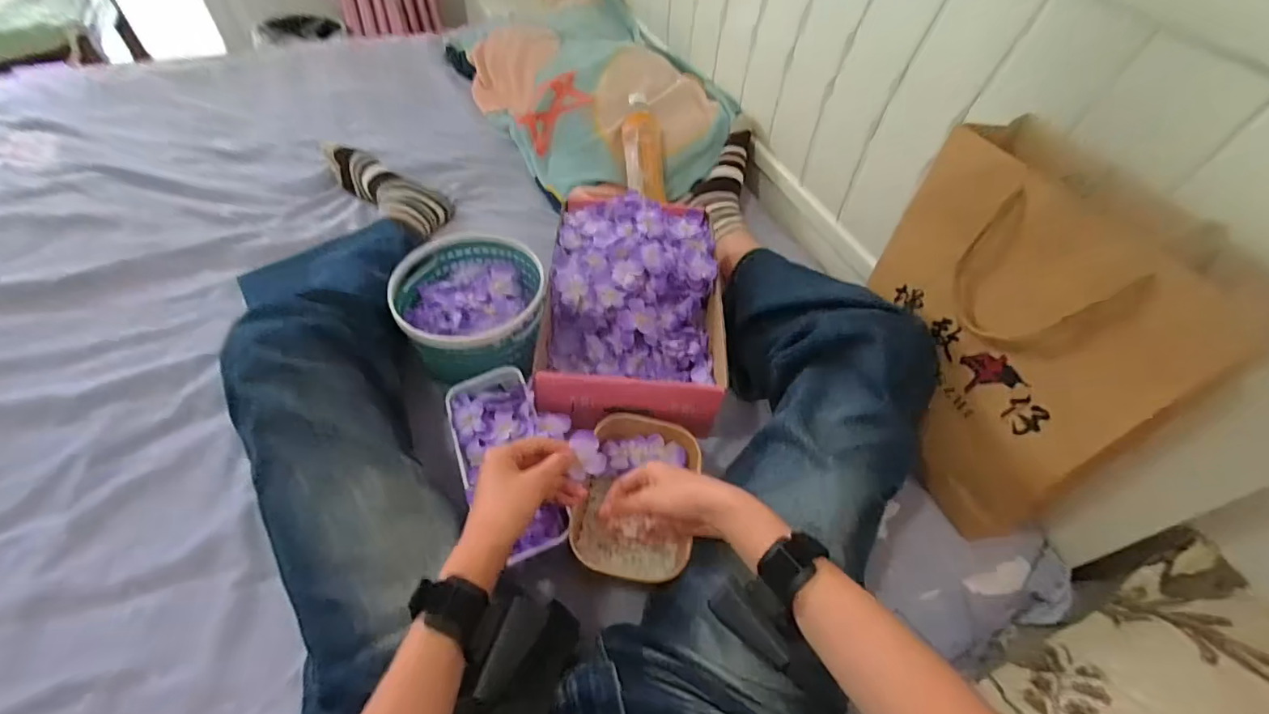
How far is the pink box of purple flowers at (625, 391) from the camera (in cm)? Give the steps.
Endpoints: (536, 356), (726, 356)
True size ~ 24.3 cm
Apparent size = 726 - 536 = 190 px
Focal length ~ 540 px
Depth = focal length * true size / apparent size = 540 * 24.3 / 190 = 69.1 cm
